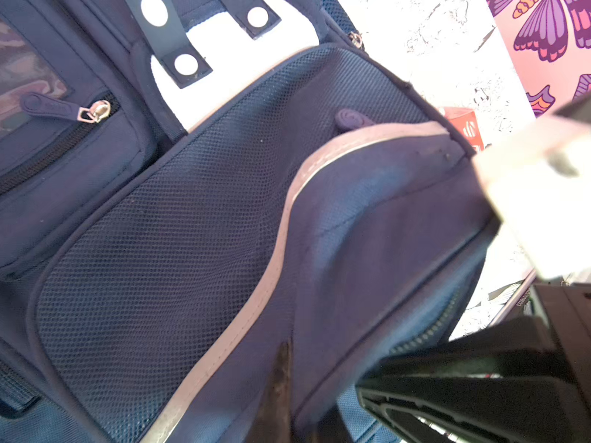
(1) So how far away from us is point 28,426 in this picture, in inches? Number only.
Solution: 5.6
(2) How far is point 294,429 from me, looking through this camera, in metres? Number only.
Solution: 0.063
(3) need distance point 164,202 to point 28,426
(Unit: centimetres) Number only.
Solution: 14.0
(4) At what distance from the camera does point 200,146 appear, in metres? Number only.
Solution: 0.150
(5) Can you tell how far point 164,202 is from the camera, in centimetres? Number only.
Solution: 14.3
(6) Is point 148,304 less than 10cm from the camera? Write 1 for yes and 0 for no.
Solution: 0
